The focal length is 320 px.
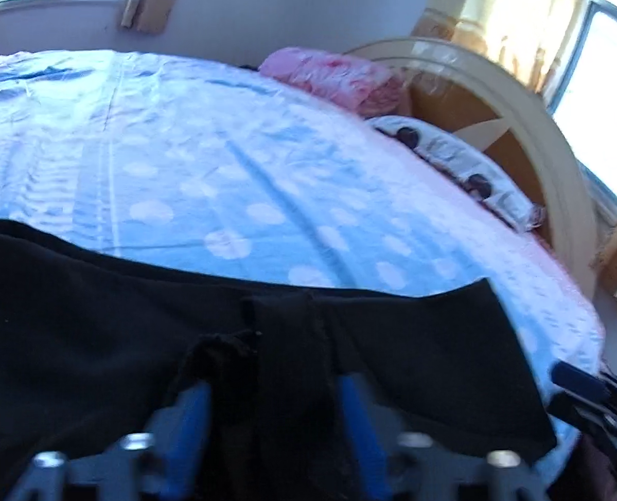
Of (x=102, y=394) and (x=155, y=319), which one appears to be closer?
(x=102, y=394)

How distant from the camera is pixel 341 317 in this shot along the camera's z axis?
16.9 centimetres

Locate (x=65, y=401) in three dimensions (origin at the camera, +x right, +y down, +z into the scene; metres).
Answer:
(-0.085, 0.050, 0.076)

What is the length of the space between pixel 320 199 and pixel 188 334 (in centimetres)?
21.5

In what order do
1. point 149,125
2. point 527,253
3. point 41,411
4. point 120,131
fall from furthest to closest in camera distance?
point 527,253 → point 149,125 → point 120,131 → point 41,411

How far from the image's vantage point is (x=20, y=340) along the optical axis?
0.077 meters

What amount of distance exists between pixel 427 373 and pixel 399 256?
136mm

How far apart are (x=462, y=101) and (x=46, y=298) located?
1456mm

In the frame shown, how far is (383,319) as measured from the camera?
0.602 ft

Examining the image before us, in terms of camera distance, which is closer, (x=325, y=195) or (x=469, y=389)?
(x=469, y=389)

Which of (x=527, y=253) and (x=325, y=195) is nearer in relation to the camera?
(x=325, y=195)

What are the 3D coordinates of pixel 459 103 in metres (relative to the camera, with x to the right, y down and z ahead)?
(0.653, -0.650, 1.141)

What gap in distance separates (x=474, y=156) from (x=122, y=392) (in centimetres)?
100.0

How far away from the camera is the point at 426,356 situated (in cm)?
17.9

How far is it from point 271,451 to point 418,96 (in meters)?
1.539

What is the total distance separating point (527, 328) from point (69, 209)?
1.391 feet

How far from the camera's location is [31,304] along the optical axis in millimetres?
87

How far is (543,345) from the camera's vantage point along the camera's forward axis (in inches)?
10.24

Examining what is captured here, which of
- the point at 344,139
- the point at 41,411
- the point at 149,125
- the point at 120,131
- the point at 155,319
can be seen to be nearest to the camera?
the point at 41,411

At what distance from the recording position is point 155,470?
0.053 metres

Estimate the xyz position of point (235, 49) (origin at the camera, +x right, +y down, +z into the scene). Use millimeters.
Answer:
(-464, -1475, 1893)

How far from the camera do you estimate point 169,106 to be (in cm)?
40.1

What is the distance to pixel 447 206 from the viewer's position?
55.8cm
